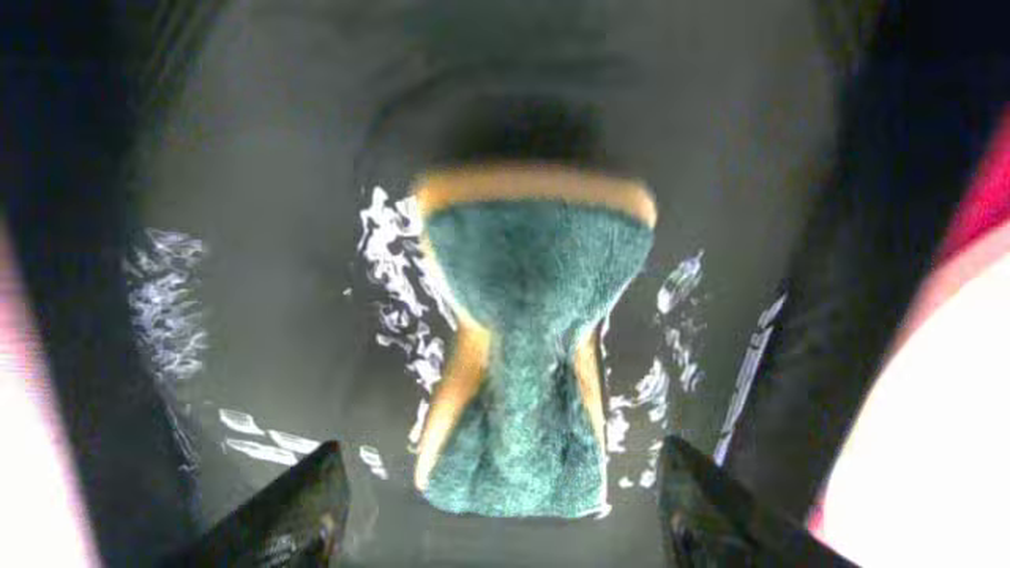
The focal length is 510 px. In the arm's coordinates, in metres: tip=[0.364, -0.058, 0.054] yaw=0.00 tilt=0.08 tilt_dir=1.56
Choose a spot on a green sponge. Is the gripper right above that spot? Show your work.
Green sponge: at (529, 363)
Going straight down, the gripper lands at: (502, 372)
Gap right in the picture ≈ 0.007 m
Gap up in the picture ≈ 0.002 m
Picture right, in the arm's axes = (cos(yaw), sin(yaw)) = (cos(0.00), sin(0.00)) = (1.000, 0.000)
Picture up, in the arm's axes = (-sin(yaw), cos(yaw)) = (0.000, 1.000)
Move = gap right · picture right + gap up · picture up = 0.007 · (1.000, 0.000) + 0.002 · (0.000, 1.000) = (0.007, 0.002) m
New position = tip + move = (0.364, -0.058) + (0.007, 0.002) = (0.371, -0.056) m
Distance to move = √(0.007² + 0.002²) = 0.007 m
Lined up (within 0.02 m)? 0.007 < 0.02, so yes
